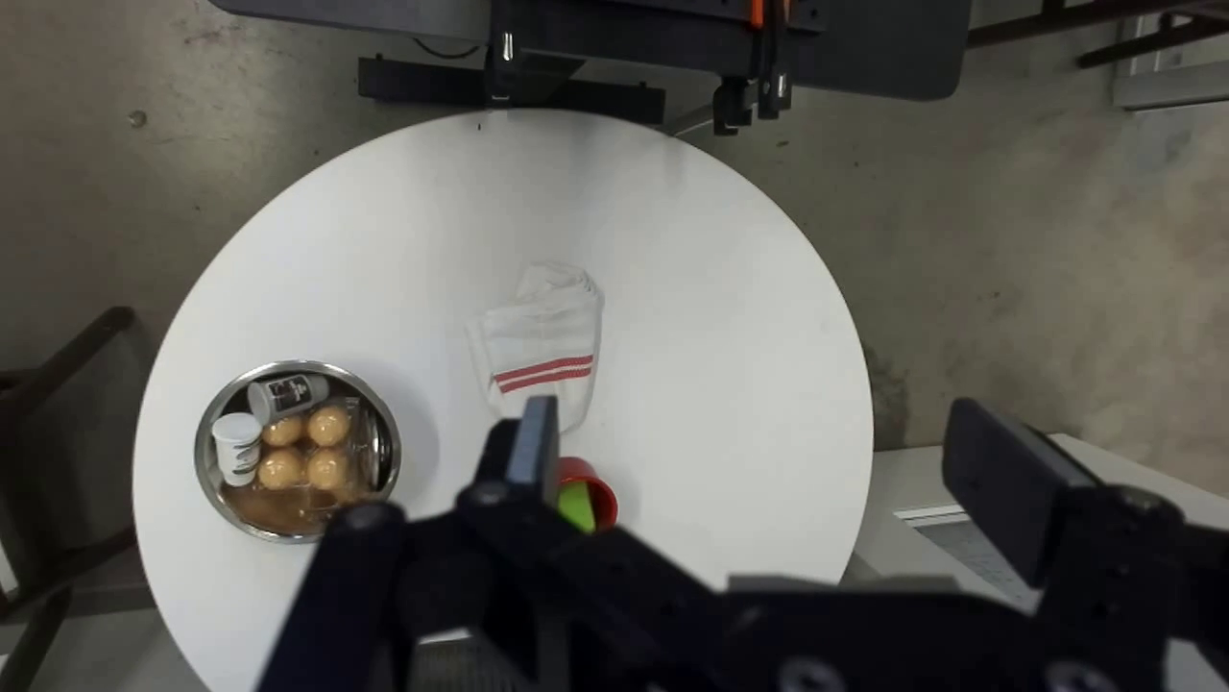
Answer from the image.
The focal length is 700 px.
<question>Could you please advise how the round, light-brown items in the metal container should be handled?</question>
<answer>They look like eggs, so lift them one at a time with a gentle grip.</answer>
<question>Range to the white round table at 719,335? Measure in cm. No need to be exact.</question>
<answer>Approximately 90 cm.</answer>
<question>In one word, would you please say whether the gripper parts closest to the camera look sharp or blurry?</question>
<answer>Blurry</answer>
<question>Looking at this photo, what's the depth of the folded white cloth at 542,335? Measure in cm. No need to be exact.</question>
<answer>Approximately 85 cm.</answer>
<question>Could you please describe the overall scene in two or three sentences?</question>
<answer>A white round table is seen from above, standing on a bare, stained floor. On it are a round metal container holding several items, a white cloth with red stripes, and a red cup-like object with something bright green inside. Dark gripper parts cover much of the lower part of the view, and other dark equipment sits along the top edge.</answer>
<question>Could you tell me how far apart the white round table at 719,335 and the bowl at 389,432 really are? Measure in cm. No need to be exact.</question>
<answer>Approximately 42 cm.</answer>
